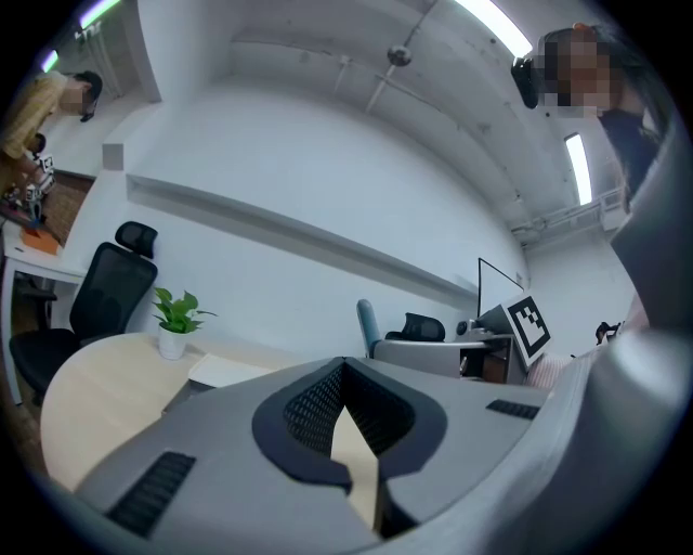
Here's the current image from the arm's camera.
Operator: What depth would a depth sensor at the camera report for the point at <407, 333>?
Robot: 960 mm
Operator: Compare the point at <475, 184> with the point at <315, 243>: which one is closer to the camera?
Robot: The point at <315, 243>
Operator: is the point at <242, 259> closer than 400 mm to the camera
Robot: No
